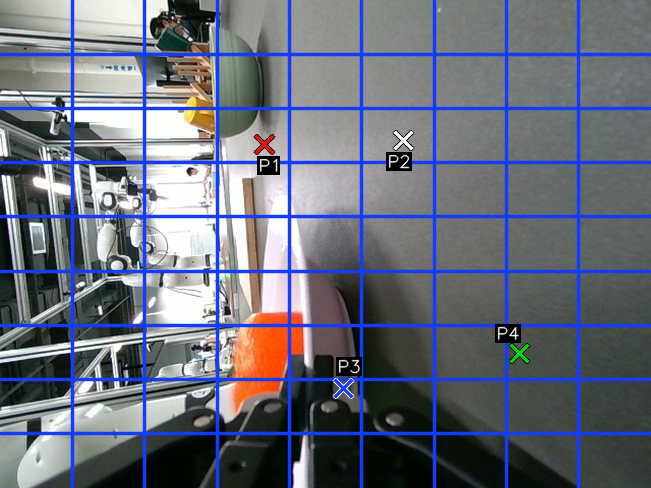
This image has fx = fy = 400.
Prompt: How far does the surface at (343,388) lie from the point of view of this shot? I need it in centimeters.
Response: Looks like 16.8 centimetres.

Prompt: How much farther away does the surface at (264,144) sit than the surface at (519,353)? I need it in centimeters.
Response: Looks like 38.6 centimetres.

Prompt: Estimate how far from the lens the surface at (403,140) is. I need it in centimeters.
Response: The surface at (403,140) sits about 15.0 centimetres away.

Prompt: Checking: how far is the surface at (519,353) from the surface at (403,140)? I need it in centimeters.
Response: Best guess: 8.6 centimetres.

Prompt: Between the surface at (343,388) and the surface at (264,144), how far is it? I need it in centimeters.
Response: About 37.9 centimetres apart.

